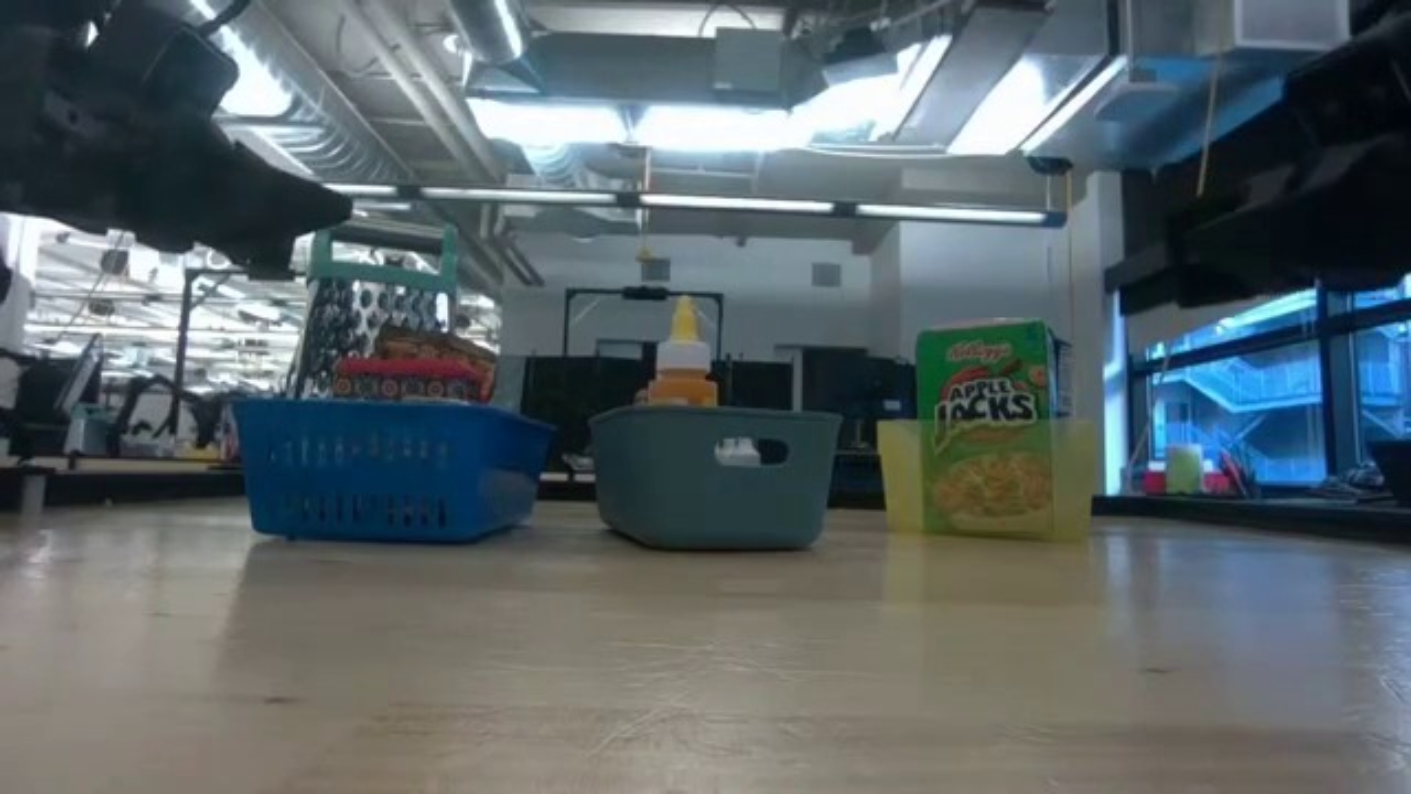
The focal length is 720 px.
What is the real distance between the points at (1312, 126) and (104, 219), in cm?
58.6
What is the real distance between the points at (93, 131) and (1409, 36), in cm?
56.0
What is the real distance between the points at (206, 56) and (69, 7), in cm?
6.9
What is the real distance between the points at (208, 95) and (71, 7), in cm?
7.1
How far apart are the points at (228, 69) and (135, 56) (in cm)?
5.0
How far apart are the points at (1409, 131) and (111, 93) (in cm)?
59.0
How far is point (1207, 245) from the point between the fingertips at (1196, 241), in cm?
0.5
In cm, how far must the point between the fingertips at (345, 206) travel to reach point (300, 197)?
2.0
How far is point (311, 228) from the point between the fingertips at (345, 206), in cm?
2.3
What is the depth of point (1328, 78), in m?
0.334
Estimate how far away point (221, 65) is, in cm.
38.4
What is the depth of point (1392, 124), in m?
0.321
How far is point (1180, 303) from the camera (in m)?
0.417
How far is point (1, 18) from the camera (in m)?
0.344
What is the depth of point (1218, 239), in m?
0.312
